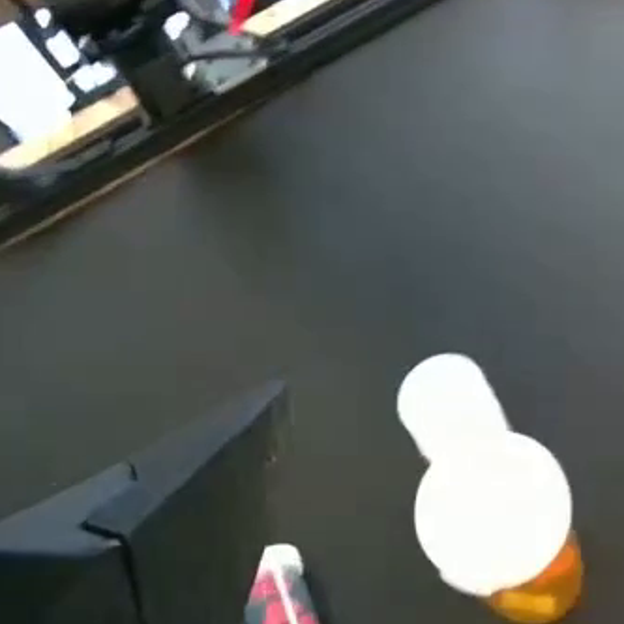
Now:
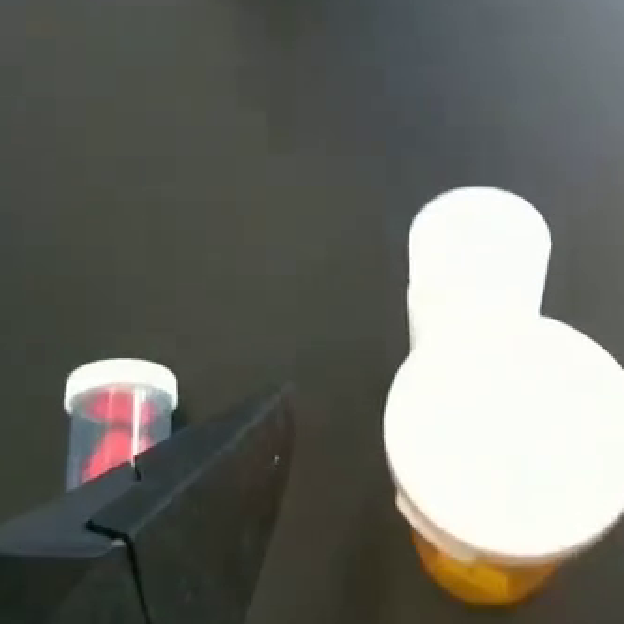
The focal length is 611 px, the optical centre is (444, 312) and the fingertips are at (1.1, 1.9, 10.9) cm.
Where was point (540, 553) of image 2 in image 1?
[534, 576]
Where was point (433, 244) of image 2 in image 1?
[417, 405]
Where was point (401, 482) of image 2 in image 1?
[438, 566]
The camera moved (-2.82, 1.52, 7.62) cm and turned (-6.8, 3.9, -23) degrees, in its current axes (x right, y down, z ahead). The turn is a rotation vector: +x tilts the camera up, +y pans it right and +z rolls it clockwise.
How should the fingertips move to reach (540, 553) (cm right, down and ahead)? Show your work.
Match in image 1: (534, 576)
Lens distortion: small
With the camera's turn undone = (534, 576) rotated by (6.8, -3.9, 23) degrees = (399, 500)
Shift in x = 399 - 540 = -141 px
Pixels from centre = 399 - 444 = -45 px
Depth = (focal length × move right - pixels from centre × move ahead) / shift = (611 × (-2.82) - (-45) × 7.62) / (-141) = (-1723.02 - (-342.9)) / (-141) = -1380.12 / (-141) = 9.8 cm
Right of the camera = (x - centre x) × depth / focal length = (540 - 444) × 9.8 / 611 = 1.5 cm
Down from the camera = (y - centre y) × depth / focal length = (553 - 312) × 9.8 / 611 = 3.9 cm
From the fingertips = (right, down, depth) - fingertips = (1.5, 3.9, 9.8) - (1.1, 1.9, 10.9) = (0.4, 2.0, -1.1) cm
Would closing now pinch that exact spot? maybe
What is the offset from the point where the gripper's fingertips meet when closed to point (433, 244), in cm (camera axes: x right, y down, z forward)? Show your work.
Match in image 1: (417, 405)
Lens distortion: small
With the camera's turn undone = (417, 405) rotated by (6.8, -3.9, 23) degrees = (357, 308)
Shift in x = 357 - 433 = -76 px
Pixels from centre = 357 - 444 = -87 px
Depth = (focal length × move right - pixels from centre × move ahead) / shift = (611 × (-2.82) - (-87) × 7.62) / (-76) = (-1723.02 - (-662.94)) / (-76) = -1060.08 / (-76) = 13.9 cm
Right of the camera = (x - centre x) × depth / focal length = (433 - 444) × 13.9 / 611 = -0.3 cm
Down from the camera = (y - centre y) × depth / focal length = (244 - 312) × 13.9 / 611 = -1.5 cm
From the fingertips = (right, down, depth) - fingertips = (-0.3, -1.5, 13.9) - (1.1, 1.9, 10.9) = (-1.4, -3.4, 3.0) cm
Would closing now pinch that exact spot? no
